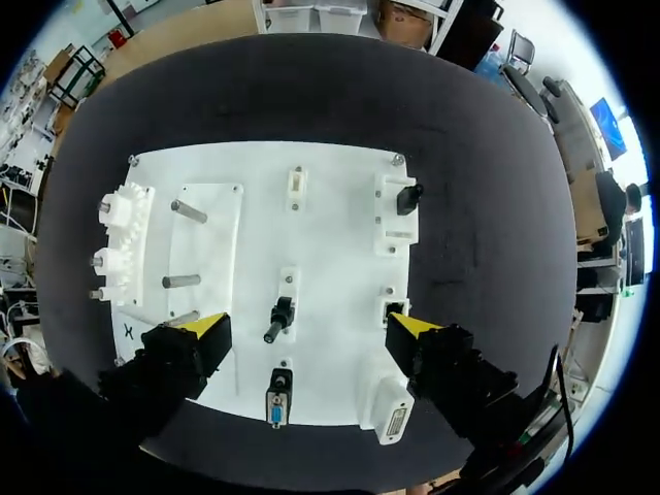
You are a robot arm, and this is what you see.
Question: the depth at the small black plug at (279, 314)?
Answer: 12 cm

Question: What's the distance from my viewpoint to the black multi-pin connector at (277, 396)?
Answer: 11 cm

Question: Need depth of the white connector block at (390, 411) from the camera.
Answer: 10 cm

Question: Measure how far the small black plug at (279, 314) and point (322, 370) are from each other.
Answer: 8 cm

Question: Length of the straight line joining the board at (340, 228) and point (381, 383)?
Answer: 12 cm

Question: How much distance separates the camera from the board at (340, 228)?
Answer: 17 cm

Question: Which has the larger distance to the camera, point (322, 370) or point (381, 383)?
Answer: point (322, 370)

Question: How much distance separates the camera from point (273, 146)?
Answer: 17 cm

